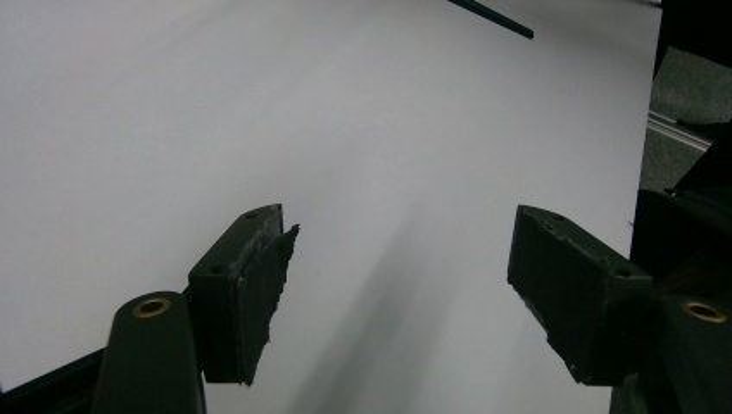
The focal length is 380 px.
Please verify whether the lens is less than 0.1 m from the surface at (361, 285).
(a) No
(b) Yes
(a)
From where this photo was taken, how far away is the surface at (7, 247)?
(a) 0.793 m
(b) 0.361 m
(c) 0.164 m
(c)
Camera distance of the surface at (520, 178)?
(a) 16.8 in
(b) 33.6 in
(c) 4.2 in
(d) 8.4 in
(d)
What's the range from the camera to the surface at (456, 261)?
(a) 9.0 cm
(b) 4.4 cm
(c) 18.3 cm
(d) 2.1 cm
(c)
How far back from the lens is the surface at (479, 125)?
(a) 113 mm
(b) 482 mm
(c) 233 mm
(c)
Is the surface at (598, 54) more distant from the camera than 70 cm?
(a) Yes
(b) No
(b)
